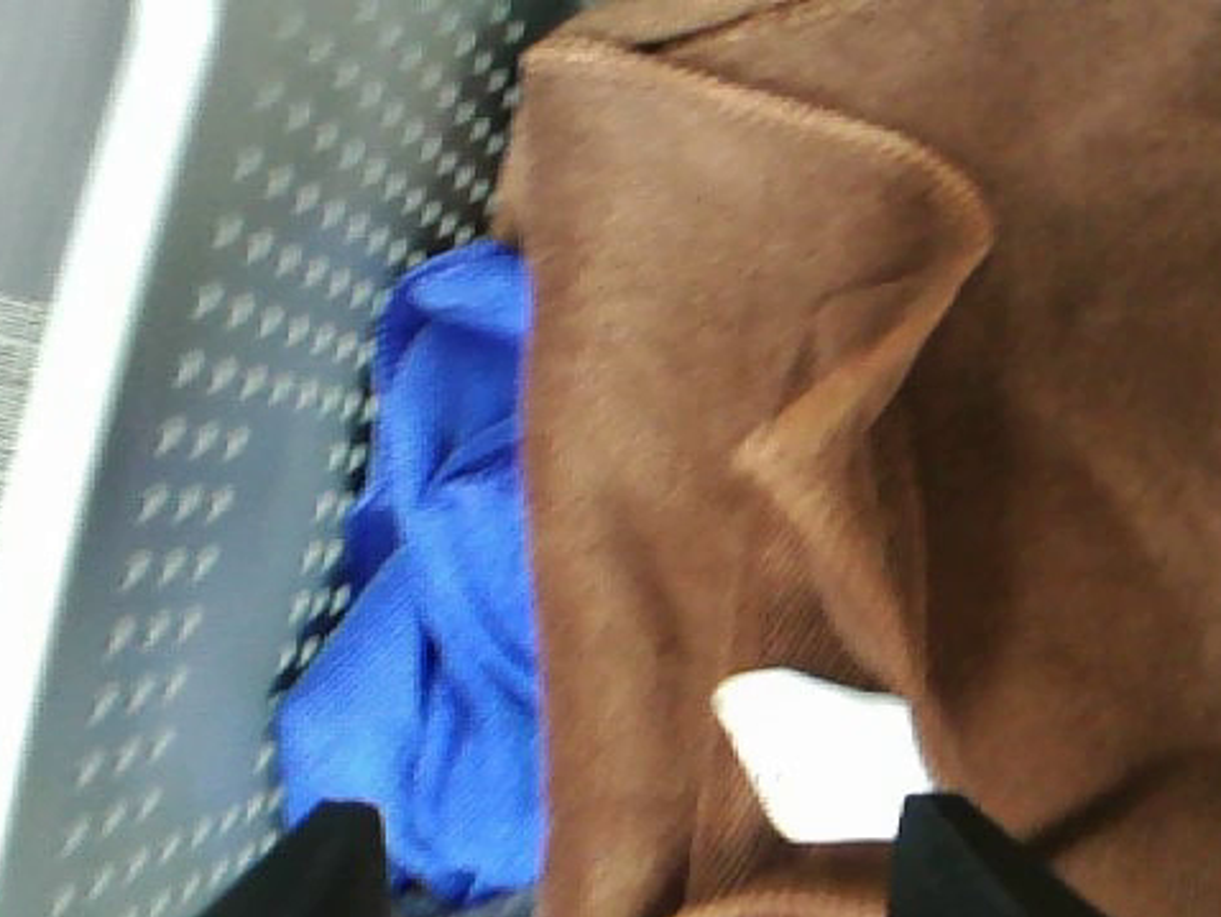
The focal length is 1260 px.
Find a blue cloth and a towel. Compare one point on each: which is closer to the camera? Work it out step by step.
Blue cloth: pixel (432, 637), depth ≈ 25.1 cm
Towel: pixel (844, 435), depth ≈ 15.0 cm
Compare the depths: 15.0 < 25.1
Closer: towel
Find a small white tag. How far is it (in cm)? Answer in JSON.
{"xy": [821, 752], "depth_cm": 18.7}
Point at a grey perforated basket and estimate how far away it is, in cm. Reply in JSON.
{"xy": [254, 435], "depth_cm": 21.3}
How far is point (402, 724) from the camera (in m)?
0.248
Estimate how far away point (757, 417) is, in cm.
22.8
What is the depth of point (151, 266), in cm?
17.2
